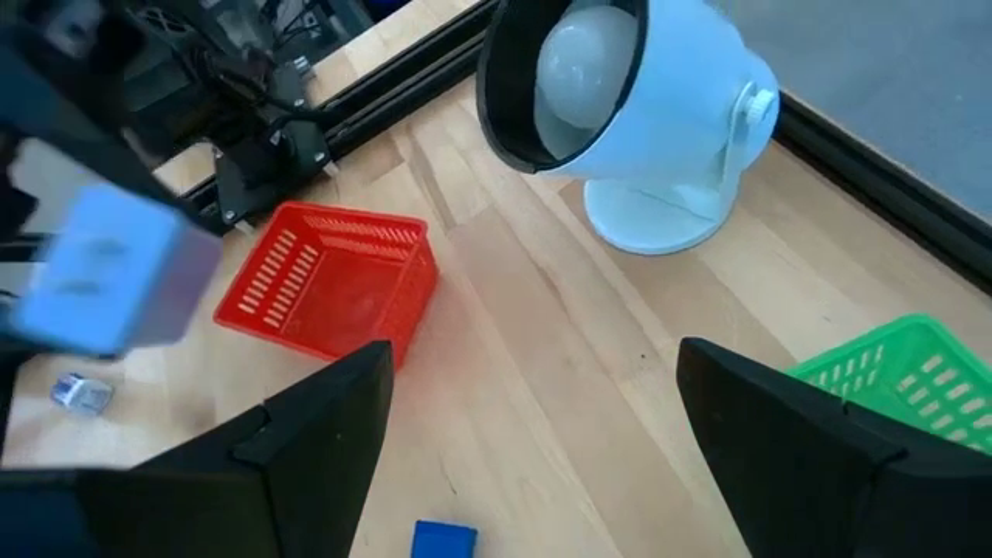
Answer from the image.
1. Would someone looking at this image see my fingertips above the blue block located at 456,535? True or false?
True
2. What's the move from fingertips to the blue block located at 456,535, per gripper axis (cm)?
left 3.2 / down 18.5 / forward 12.0
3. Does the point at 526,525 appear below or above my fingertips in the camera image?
Below
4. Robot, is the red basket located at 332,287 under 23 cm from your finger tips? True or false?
False
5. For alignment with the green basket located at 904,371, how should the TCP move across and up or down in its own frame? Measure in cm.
right 19.0 / down 7.4
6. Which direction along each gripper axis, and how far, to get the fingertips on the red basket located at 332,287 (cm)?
left 15.0 / down 10.6 / forward 30.5
